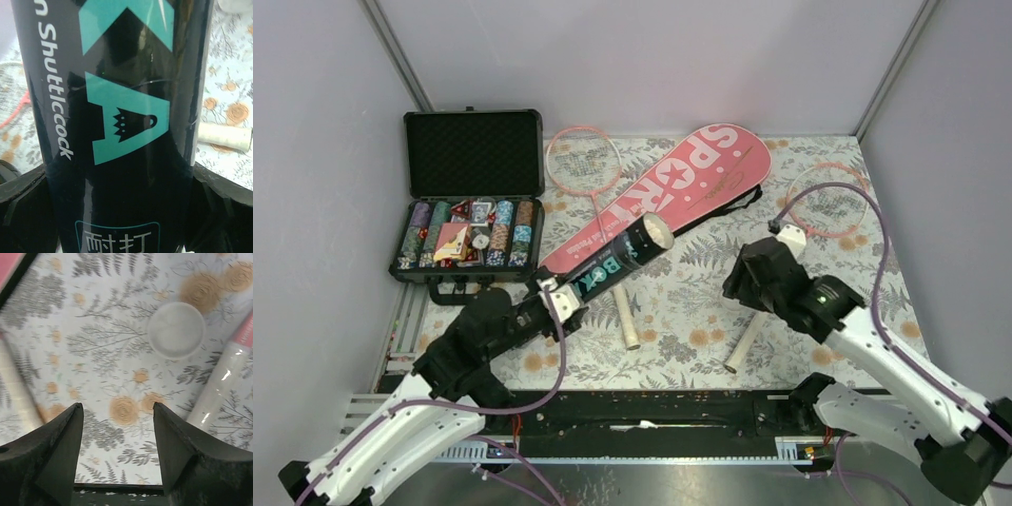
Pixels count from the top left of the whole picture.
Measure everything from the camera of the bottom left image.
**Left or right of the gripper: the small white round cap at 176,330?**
right

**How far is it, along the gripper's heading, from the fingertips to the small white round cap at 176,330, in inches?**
5.5

